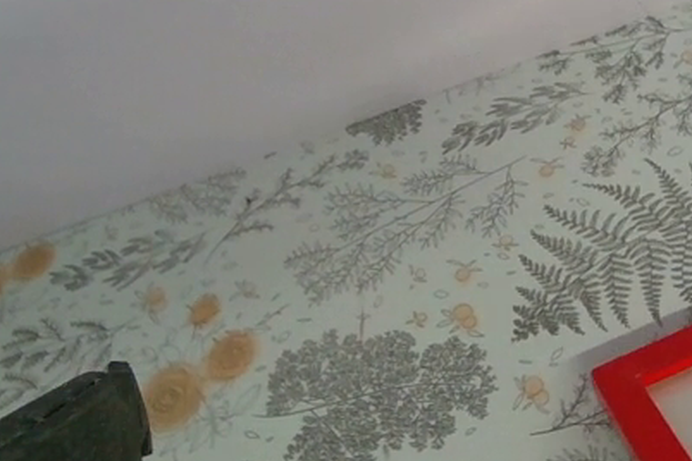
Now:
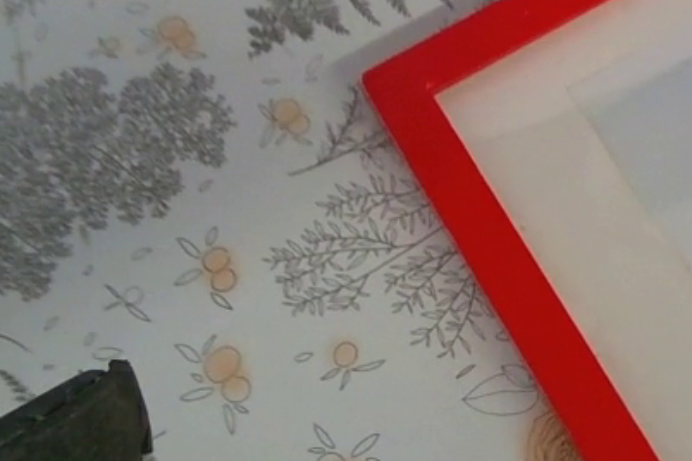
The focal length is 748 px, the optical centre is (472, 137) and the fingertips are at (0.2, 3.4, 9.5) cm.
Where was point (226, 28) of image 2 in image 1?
[498, 317]
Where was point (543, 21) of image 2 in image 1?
out of view
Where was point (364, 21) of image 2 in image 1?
[595, 326]
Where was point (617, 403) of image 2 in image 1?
out of view
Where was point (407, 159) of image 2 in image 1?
[620, 433]
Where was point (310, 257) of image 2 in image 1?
out of view
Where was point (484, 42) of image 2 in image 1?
[685, 350]
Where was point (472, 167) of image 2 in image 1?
[676, 443]
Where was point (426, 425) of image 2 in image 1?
out of view
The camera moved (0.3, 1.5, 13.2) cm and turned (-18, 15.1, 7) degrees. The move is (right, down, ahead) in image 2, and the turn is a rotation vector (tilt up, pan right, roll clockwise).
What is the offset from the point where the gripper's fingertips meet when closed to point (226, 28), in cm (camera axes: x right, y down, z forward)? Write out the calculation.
Match in image 1: (498, 317)
Lens distortion: small
With the camera's turn undone = (498, 317) rotated by (18, -15.1, -7) degrees = (306, 87)
Parallax in x = 306 - 226 = 80 px
Pixels from centre = 306 - 472 = -166 px
Depth = (focal length * move right - pixels from centre * move ahead) / parallax = (748 * 0.3 - (-166) * 13.2) / 80 = (224.4 - (-2191.2)) / 80 = 2415.6 / 80 = 30.2 cm
Right of the camera = (x - centre x) * depth / focal length = (226 - 472) * 30.2 / 748 = -9.9 cm
Down from the camera = (y - centre y) * depth / focal length = (28 - 137) * 30.2 / 748 = -4.4 cm
From the fingertips = (right, down, depth) - fingertips = (-9.9, -4.4, 30.2) - (0.2, 3.4, 9.5) = (-10.1, -7.8, 20.7) cm
Between the fingers? no
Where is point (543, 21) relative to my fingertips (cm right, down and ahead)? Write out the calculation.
Match in image 1: out of view, so can't triangulate
Depth ~ 28.6 cm
Right of the camera = (x - centre x) * depth / focal length = (543 - 472) * 28.6 / 748 = 2.7 cm
Down from the camera = (y - centre y) * depth / focal length = (21 - 137) * 28.6 / 748 = -4.4 cm
From the fingertips = (right, down, depth) - fingertips = (2.7, -4.4, 28.6) - (0.2, 3.4, 9.5) = (2.5, -7.8, 19.1) cm
Between the fingers? no
